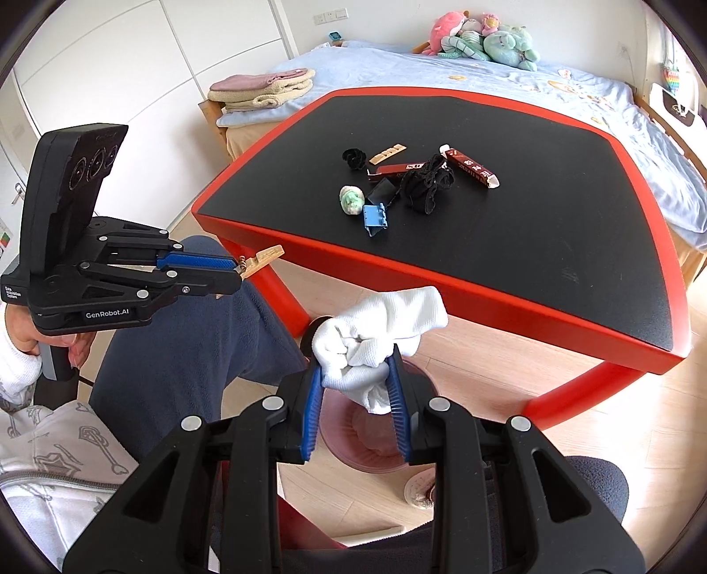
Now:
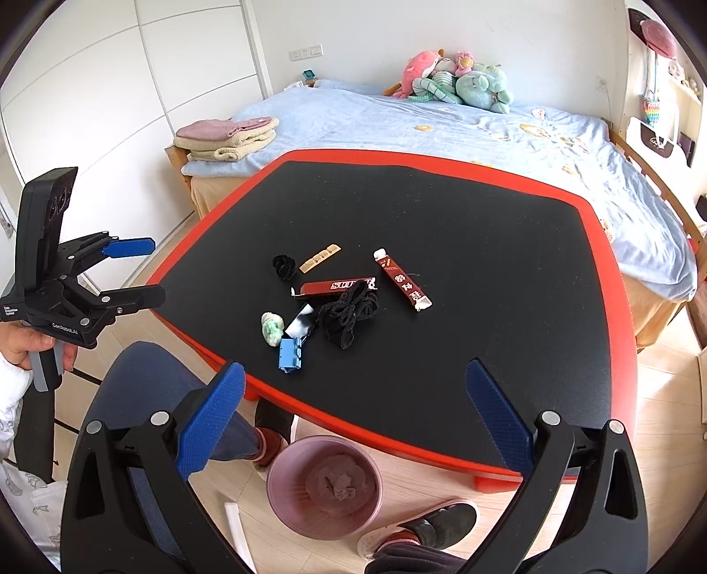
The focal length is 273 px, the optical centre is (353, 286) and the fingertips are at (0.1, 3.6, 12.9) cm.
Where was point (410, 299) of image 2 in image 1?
[481, 176]
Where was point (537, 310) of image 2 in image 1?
[589, 203]
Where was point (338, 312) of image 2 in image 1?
[422, 175]
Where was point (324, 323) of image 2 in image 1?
[407, 190]
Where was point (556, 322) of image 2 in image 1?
[605, 215]
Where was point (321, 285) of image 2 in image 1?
[395, 166]
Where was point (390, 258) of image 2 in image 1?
[456, 150]
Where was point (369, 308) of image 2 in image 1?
[446, 180]
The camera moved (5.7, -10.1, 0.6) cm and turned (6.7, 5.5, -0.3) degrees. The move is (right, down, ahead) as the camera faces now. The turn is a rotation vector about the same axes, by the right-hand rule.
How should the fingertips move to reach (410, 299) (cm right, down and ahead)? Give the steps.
Same point in image 1: (481, 176)
Lens distortion: too large to triangulate
Estimated depth: about 27.4 cm
Right of the camera: about 5.9 cm
Down from the camera: about 1.3 cm
Offset = (right, down, depth) - fingertips = (5.9, 1.3, 27.4) - (0.1, 3.6, 12.9) = (5.8, -2.3, 14.5) cm
Is that point where the fingertips would close? no
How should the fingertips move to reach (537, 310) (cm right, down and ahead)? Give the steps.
Same point in image 1: (589, 203)
Lens distortion: too large to triangulate
Estimated depth: about 25.4 cm
Right of the camera: about 20.7 cm
Down from the camera: about 2.7 cm
Offset = (right, down, depth) - fingertips = (20.7, 2.7, 25.4) - (0.1, 3.6, 12.9) = (20.6, -0.9, 12.5) cm
Is that point where the fingertips would close? no
